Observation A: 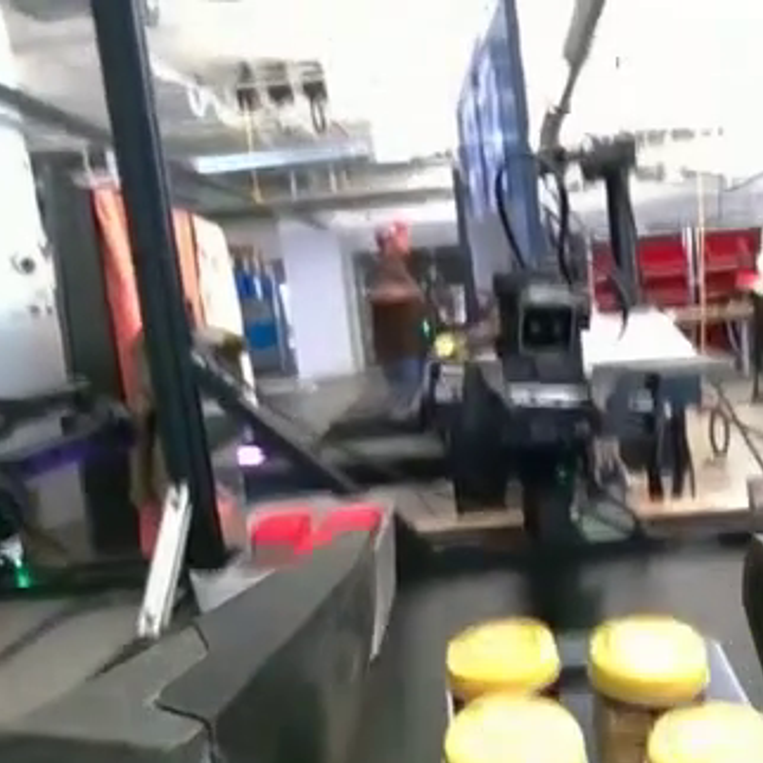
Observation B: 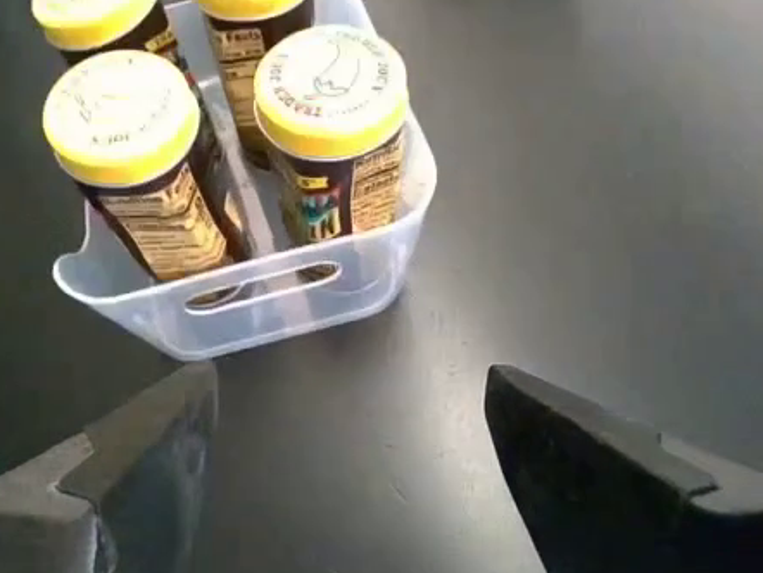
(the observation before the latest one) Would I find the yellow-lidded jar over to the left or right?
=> Right
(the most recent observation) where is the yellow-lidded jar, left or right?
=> Left
